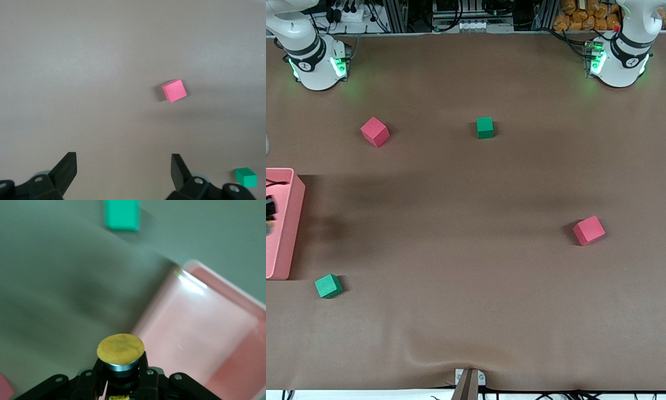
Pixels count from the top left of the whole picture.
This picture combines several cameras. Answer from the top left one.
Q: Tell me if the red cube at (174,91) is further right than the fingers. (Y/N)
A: Y
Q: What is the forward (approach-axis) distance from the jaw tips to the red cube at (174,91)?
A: The red cube at (174,91): 0.386 m.
